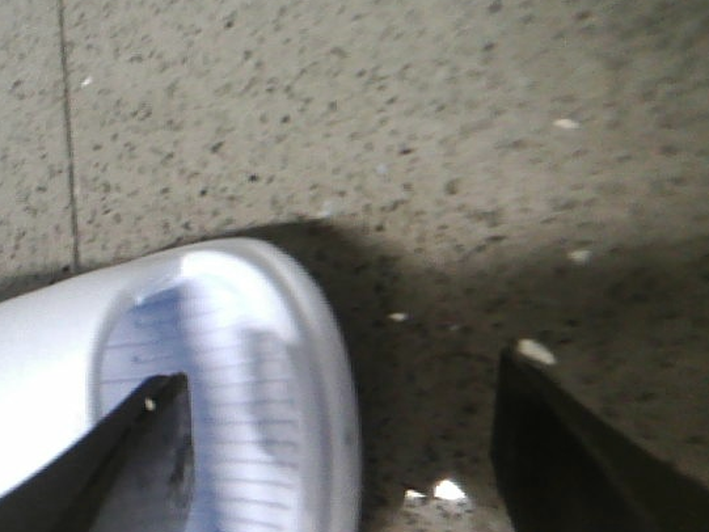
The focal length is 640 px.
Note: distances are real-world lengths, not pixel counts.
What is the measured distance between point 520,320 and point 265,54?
0.094m

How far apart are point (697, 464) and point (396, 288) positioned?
70mm

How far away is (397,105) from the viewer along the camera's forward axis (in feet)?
0.513

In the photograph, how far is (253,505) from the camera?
13.6 centimetres

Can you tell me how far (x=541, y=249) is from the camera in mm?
144

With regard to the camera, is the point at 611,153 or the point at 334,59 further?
the point at 334,59

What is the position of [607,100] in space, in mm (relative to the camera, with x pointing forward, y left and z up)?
(140, -54, 36)

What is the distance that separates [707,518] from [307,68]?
5.18 inches

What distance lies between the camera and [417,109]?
6.09 inches

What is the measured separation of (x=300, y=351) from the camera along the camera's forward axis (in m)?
0.133

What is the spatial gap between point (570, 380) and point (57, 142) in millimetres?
159

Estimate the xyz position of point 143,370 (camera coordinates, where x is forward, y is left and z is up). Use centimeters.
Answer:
(14.1, 4.6, -2.3)

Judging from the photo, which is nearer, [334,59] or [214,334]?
[214,334]

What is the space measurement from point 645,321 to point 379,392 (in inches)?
2.36

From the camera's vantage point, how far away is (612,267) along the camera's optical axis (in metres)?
0.139

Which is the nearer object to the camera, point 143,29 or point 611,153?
point 611,153

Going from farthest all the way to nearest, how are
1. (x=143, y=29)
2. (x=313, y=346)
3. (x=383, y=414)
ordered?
(x=143, y=29)
(x=383, y=414)
(x=313, y=346)

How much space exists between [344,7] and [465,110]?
1.68 inches

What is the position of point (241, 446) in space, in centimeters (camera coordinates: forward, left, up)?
(13.7, 2.4, -3.8)

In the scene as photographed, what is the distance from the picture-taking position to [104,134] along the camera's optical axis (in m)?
0.187

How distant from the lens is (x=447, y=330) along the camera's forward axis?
0.494 feet

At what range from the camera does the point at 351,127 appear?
160mm

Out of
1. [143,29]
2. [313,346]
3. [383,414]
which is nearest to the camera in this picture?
[313,346]
